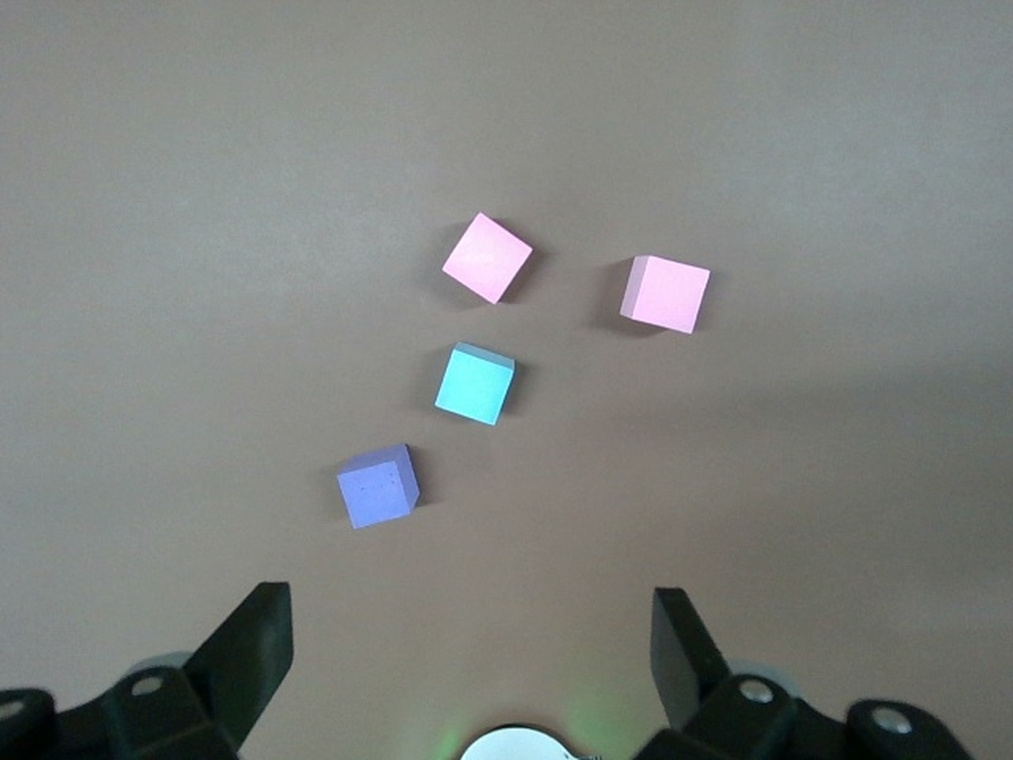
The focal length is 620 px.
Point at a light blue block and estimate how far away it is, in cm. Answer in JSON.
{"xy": [475, 385], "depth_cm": 59.5}
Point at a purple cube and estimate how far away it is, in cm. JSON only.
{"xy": [377, 486], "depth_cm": 61.4}
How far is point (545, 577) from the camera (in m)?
0.70
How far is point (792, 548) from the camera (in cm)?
68.5
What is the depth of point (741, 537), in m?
0.68
